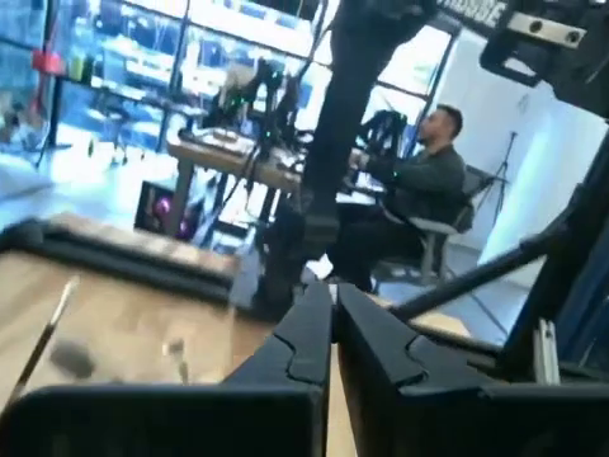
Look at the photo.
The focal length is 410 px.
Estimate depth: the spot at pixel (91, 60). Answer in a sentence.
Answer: The camera is separated from the spot at pixel (91, 60) by 366.1 cm.
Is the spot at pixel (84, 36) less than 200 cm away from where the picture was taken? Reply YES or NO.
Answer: NO.
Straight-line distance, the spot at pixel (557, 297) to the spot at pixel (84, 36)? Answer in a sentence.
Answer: The 3D distance between the spot at pixel (557, 297) and the spot at pixel (84, 36) comes to 444.1 cm.
